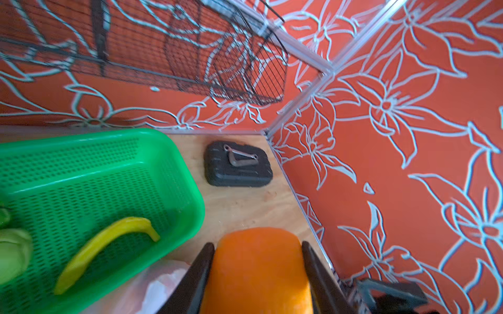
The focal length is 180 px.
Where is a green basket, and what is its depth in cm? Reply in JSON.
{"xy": [77, 182], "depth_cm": 37.4}
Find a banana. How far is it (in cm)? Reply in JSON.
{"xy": [130, 225], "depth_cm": 36.0}
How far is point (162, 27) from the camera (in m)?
0.352
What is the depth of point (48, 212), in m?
0.327
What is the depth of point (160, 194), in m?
0.457
